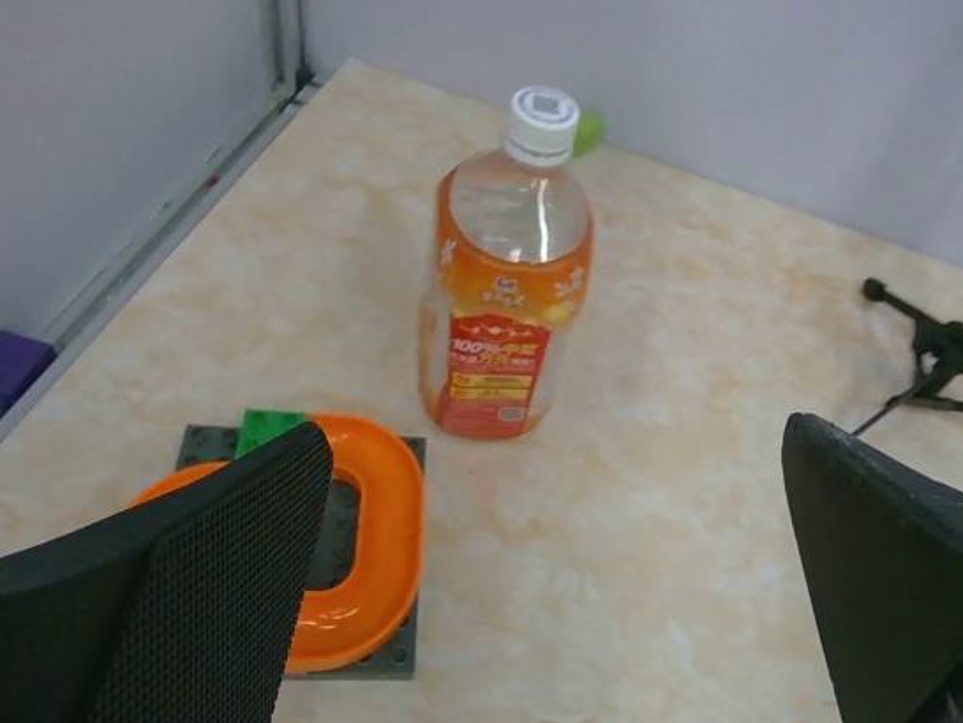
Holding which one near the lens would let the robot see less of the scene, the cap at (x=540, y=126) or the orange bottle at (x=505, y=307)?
The orange bottle

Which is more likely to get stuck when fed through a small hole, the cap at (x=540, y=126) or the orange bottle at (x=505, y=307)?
The orange bottle

